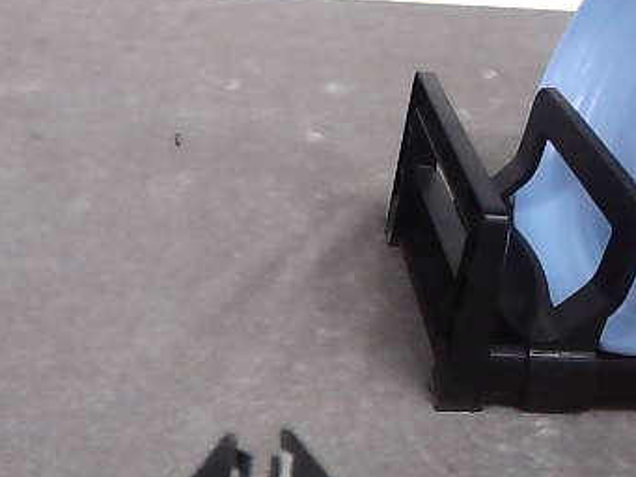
the spot at column 161, row 88 vs the spot at column 196, row 312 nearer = spot at column 196, row 312
the spot at column 489, row 149 depth (centimeters) = 49
distance between the spot at column 400, row 177 and the spot at column 161, row 88 (centimeters) = 20
camera-nearest of the spot at column 400, row 177 and the spot at column 237, row 138 = spot at column 400, row 177
the spot at column 146, row 32 depth value (centimeters) = 61
the spot at column 388, row 388 z distance from camera (centimeters) = 31
measured distance the spot at column 237, row 138 to the spot at column 388, row 388 (centimeters) = 21
